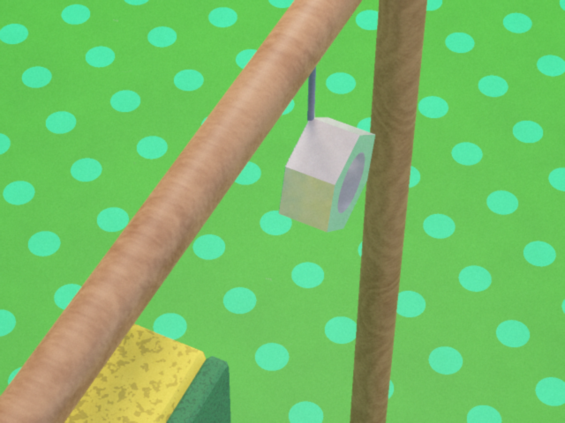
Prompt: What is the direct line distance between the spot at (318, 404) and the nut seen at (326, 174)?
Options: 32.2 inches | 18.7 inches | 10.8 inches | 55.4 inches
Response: 18.7 inches

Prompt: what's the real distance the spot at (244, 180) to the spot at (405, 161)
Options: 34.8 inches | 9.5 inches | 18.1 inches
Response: 18.1 inches

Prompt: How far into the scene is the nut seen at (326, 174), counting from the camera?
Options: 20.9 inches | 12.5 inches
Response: 20.9 inches

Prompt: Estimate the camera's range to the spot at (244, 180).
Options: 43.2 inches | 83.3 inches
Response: 43.2 inches

